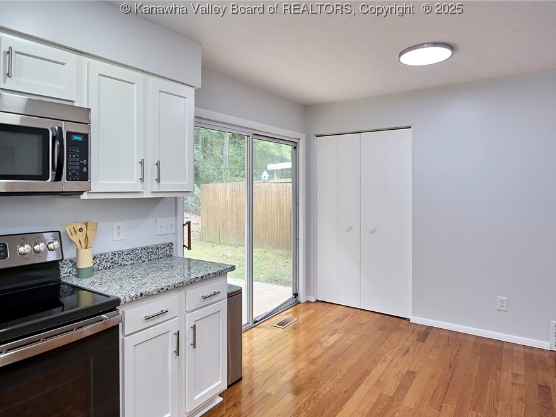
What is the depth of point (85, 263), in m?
1.85
